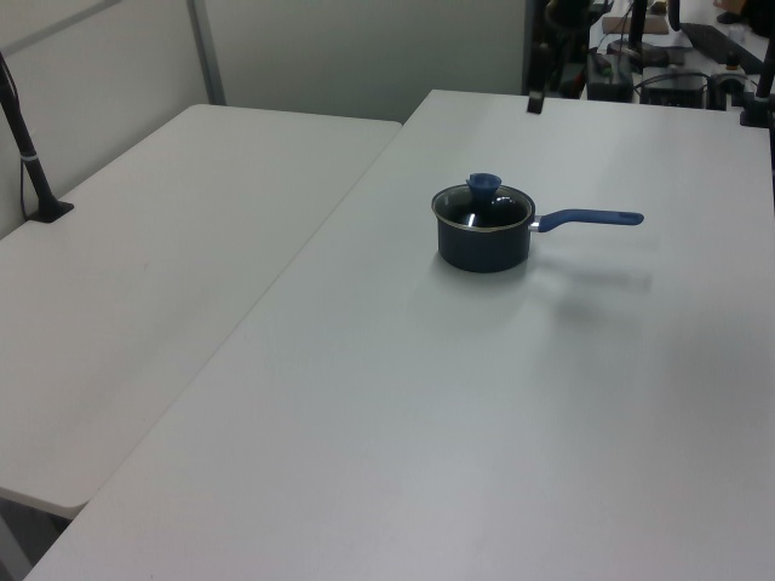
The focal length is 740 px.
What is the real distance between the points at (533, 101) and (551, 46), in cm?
7.7
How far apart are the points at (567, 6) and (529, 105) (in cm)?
14.1
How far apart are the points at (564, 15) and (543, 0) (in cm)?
3.5
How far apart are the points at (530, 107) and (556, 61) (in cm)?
7.0
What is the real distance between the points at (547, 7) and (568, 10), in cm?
2.7
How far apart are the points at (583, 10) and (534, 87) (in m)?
0.117
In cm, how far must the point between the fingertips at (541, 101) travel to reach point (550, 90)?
4.4
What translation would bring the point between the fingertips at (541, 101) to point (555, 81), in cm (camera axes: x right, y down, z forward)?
2.4, -3.5, 2.0
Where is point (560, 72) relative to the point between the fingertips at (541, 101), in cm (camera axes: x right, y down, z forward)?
2.9, -4.6, 0.8
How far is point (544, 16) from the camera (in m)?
1.000
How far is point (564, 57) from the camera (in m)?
1.083
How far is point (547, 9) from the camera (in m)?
0.992
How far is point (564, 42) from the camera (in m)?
1.051
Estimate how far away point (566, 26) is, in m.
0.998
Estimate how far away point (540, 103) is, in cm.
105.7
